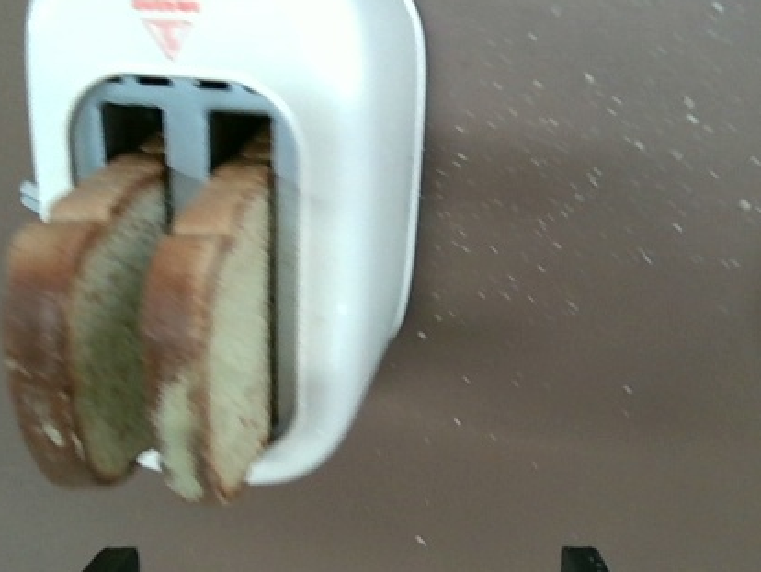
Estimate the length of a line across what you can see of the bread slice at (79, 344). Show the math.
Real span ~ 10.3 cm
Edge pixels: (70, 483), (90, 177)
Apparent span = sqrt((90 - 70)**2 + (483 - 177)**2) = 307 px
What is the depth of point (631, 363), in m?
0.431
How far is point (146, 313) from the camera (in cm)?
20.1
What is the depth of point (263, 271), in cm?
26.2
